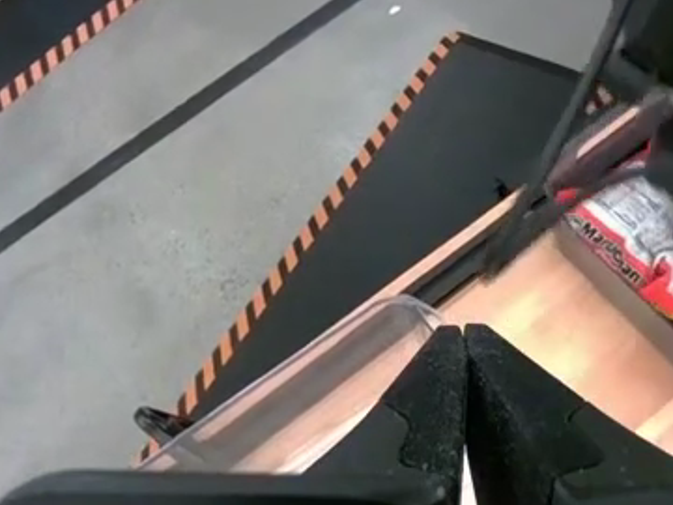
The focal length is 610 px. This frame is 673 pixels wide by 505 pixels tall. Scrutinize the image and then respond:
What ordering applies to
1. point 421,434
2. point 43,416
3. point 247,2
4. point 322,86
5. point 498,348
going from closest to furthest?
point 421,434
point 498,348
point 43,416
point 322,86
point 247,2

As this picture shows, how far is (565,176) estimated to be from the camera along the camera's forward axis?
0.399 m

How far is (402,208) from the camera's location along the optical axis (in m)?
1.426

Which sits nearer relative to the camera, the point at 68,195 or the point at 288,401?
the point at 288,401

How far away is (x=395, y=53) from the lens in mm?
1656

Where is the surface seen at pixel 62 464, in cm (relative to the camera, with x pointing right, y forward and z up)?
(-59.2, 139.2, -46.3)

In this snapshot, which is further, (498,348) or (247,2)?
(247,2)

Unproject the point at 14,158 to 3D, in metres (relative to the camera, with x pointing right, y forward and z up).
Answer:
(-0.947, 1.888, 0.281)

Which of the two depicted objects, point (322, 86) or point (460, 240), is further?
point (322, 86)

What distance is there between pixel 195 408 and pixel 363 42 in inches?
42.19

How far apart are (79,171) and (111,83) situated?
31.8cm

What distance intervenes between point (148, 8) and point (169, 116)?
0.498 meters

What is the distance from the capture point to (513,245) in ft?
1.418

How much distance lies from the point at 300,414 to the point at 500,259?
0.182m

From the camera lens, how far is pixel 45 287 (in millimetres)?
1634

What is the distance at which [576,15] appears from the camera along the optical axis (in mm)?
1539

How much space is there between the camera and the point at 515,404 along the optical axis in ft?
0.237

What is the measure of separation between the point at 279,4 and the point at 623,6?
1.788 m

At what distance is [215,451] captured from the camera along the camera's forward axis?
425 mm

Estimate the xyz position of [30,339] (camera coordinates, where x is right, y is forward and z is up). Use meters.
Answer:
(-0.745, 1.573, -0.213)

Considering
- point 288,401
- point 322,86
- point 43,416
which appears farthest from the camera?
point 322,86

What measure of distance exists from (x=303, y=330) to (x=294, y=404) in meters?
0.936

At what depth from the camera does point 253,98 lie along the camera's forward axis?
1731 mm
